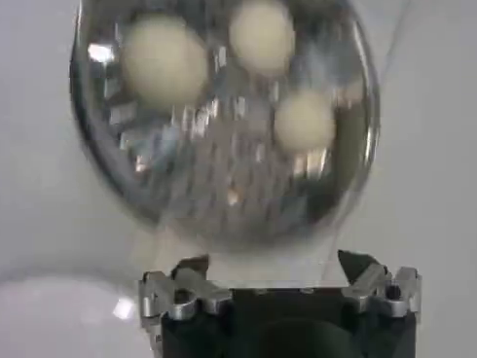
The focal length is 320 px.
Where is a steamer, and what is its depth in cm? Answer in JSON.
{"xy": [231, 184], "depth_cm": 33.0}
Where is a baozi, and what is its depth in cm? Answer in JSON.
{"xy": [164, 57], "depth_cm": 25.2}
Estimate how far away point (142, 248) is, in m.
0.42
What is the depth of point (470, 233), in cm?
42.7
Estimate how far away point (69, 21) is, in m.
0.39
